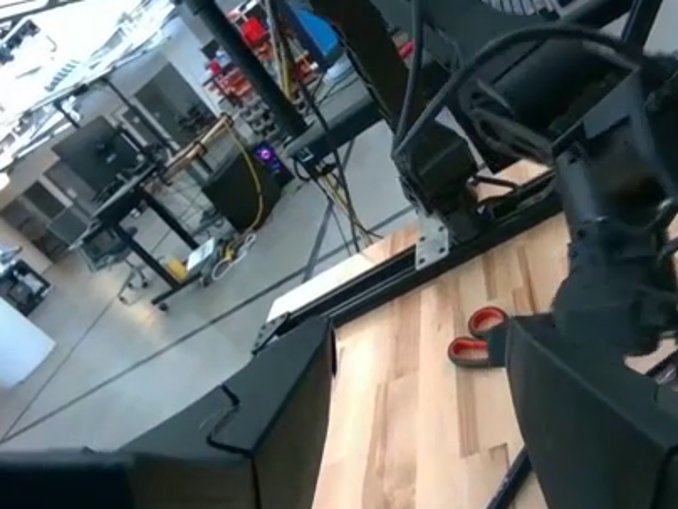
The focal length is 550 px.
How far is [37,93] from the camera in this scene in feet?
16.71

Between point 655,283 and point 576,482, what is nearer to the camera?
point 576,482

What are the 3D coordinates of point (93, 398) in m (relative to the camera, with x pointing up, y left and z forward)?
(-1.070, 1.819, 4.159)

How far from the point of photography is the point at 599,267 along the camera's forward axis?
0.28 m

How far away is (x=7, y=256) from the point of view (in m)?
5.61

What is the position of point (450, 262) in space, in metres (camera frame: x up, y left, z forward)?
(-0.010, -0.141, 0.678)

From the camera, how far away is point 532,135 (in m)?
0.31

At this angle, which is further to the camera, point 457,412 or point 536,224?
point 536,224

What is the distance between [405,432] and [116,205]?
4381 millimetres

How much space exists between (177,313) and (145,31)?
8.737ft

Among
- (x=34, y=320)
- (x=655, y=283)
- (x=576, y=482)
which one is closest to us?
(x=576, y=482)

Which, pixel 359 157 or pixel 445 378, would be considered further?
pixel 359 157

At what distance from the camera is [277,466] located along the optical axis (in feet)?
0.22

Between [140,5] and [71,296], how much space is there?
303.3 cm

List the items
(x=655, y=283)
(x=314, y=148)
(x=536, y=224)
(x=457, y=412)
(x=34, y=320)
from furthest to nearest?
(x=34, y=320) → (x=314, y=148) → (x=536, y=224) → (x=457, y=412) → (x=655, y=283)

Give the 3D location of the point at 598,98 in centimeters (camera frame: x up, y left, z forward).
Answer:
(8.9, -14.7, 29.6)

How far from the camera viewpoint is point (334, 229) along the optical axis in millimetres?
3690

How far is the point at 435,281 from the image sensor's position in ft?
2.24

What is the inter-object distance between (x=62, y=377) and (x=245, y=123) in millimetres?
2898

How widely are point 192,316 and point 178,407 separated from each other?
3.815 ft

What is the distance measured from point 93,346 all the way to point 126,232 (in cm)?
131.6

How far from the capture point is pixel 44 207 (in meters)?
5.54

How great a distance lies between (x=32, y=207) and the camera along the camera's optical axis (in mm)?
5544
